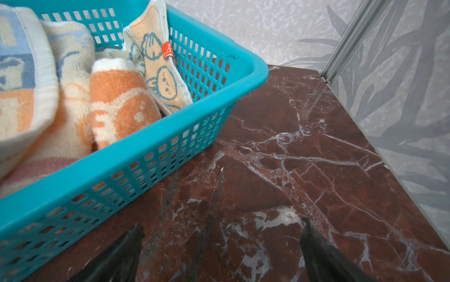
Question: When the teal basket located at (219, 63) is moved to the orange towel located at (124, 109), does it go right or left in the photo?
Answer: left

Question: Compared with the teal basket located at (219, 63), is the orange towel located at (124, 109) farther from the camera or closer to it?
Answer: closer

Question: In the wrist camera image, which vertical direction is the orange towel located at (124, 109) from the teal basket located at (219, 63)? Reply with down or up.
Answer: down

